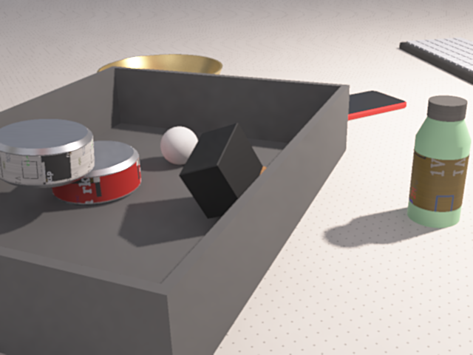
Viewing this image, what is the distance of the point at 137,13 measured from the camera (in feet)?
5.311

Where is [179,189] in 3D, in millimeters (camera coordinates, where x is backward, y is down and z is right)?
(-558, 12, -55)

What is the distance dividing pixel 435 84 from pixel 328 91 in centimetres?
33.3

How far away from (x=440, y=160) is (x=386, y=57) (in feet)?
2.089

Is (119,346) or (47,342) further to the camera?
(47,342)

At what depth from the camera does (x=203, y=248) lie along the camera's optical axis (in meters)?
0.320

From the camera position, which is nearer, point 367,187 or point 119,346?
point 119,346

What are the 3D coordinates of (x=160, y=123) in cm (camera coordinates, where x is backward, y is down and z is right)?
(-72.1, -6.7, -9.5)

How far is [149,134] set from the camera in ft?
2.299

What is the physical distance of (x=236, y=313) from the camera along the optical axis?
378mm

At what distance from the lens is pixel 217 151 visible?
1.551 ft

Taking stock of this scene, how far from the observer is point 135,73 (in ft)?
2.318

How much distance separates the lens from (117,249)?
46.0cm

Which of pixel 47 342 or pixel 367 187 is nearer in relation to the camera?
pixel 47 342

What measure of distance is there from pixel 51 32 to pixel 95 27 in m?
0.107

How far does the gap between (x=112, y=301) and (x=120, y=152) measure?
276 millimetres

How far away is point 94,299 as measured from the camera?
303mm
